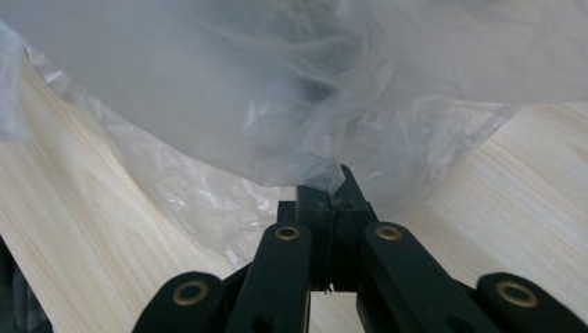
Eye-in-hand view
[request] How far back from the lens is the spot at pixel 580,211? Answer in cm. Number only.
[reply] 14.1
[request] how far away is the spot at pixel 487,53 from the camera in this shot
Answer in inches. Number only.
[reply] 6.7
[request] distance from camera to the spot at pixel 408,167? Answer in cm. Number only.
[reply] 16.1
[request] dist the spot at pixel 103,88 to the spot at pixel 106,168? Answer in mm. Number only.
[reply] 56
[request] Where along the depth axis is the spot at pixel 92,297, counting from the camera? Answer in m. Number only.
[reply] 0.171
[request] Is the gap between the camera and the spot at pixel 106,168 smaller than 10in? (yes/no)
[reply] Yes.
